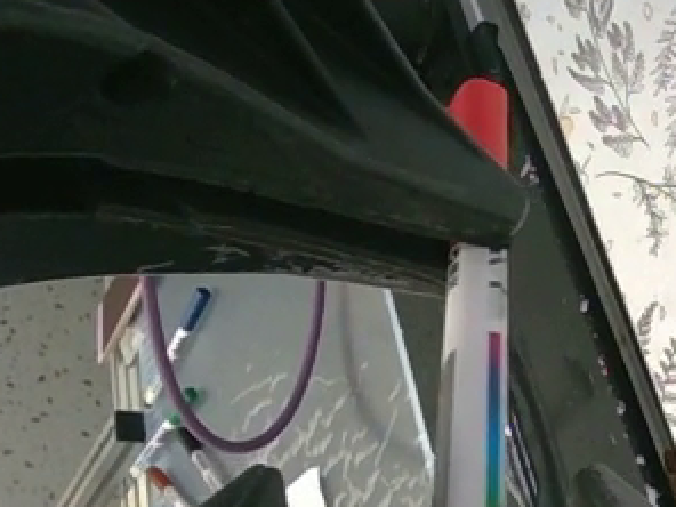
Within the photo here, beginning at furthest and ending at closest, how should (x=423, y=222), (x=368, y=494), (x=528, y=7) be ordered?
(x=368, y=494)
(x=528, y=7)
(x=423, y=222)

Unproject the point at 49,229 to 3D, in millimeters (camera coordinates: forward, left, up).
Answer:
(140, 39, 3)

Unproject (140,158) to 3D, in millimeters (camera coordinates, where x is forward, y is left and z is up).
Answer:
(135, 25, 12)

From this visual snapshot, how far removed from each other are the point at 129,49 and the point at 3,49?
1.6 cm

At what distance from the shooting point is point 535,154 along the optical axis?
1.490 feet

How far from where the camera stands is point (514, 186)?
17.8 centimetres

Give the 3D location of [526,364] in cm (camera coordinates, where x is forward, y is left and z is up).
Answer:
(43.5, -8.5, -5.0)

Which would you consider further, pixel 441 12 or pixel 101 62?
pixel 441 12

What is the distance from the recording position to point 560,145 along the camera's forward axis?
44.1 centimetres

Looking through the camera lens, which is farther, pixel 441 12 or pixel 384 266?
pixel 441 12

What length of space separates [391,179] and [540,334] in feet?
0.94

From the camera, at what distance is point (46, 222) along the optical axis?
0.452 feet

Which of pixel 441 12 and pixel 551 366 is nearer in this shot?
pixel 551 366

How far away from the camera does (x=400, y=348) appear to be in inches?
20.56

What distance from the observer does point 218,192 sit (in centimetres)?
15.1

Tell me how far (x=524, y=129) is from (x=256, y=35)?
32.3cm

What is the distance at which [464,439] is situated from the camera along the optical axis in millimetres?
137

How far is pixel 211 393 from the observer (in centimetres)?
74.5

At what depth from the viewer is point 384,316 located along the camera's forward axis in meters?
0.54

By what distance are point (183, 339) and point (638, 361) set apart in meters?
0.49

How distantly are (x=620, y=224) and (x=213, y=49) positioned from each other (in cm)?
28.0

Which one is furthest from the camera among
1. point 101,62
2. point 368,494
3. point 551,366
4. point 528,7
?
point 368,494
